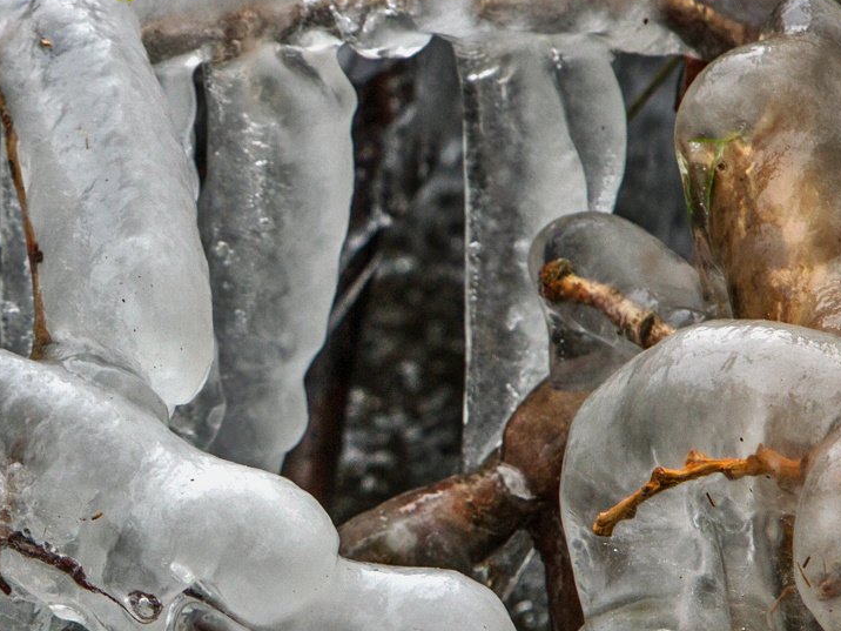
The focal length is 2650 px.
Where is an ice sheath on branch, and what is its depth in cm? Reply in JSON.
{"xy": [86, 586], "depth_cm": 82.8}
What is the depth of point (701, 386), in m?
0.825
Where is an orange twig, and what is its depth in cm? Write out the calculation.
Pixel: (697, 471)
Edge pixels: (593, 521), (806, 457)
Size in the image = sqrt((806 - 593)**2 + (521 - 457)**2) = 222 px
Physical size ~ 6.9 cm
Distance from the camera = focal length * physical size / size in the image = 2650 * 6.9 / 222 = 82.4 cm
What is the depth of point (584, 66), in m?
1.042
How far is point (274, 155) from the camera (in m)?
1.003
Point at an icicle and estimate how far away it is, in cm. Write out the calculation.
Pixel: (273, 235)
Edge pixels: (261, 468), (283, 51)
Size in the image = sqrt((283 - 261)**2 + (468 - 51)**2) = 418 px
Physical size ~ 16.0 cm
Distance from the camera = focal length * physical size / size in the image = 2650 * 16.0 / 418 = 101.4 cm
